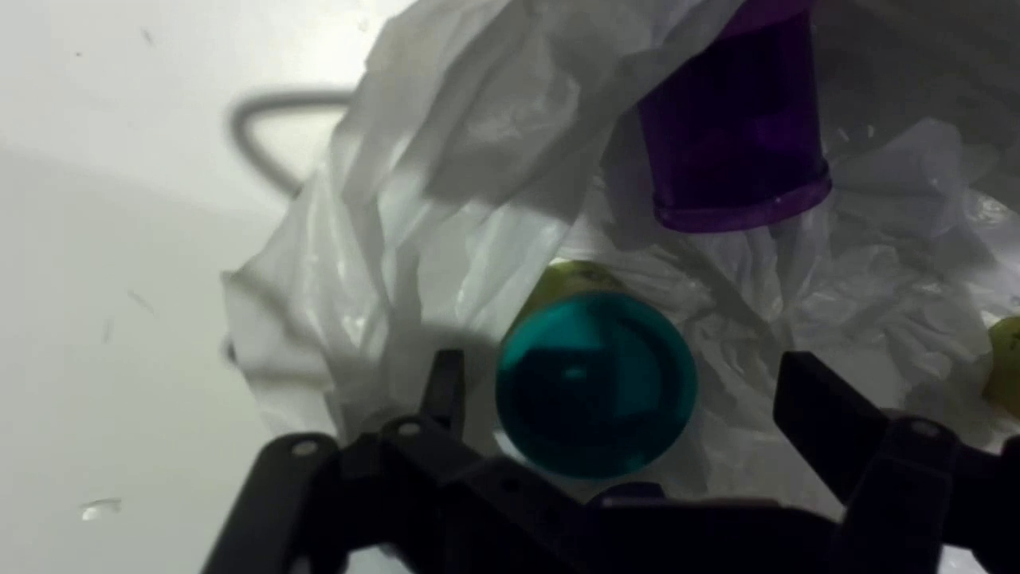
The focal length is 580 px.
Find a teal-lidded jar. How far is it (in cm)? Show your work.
Position in the image: (594, 391)
Edge pixels: (508, 436), (680, 336)
Size in the image = sqrt((680 - 508)**2 + (436 - 336)**2) = 199 px
Actual size ~ 4.9 cm
Distance = focal length * actual size / size in the image = 580 * 4.9 / 199 = 14.3 cm
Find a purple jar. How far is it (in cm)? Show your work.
Position in the image: (733, 135)
Edge pixels: (641, 126), (818, 107)
Size in the image = sqrt((818 - 641)**2 + (126 - 107)**2) = 178 px
Actual size ~ 4.4 cm
Distance = focal length * actual size / size in the image = 580 * 4.4 / 178 = 14.3 cm
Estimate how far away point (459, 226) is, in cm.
13.3
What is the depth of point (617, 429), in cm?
14.9
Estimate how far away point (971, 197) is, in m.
0.175
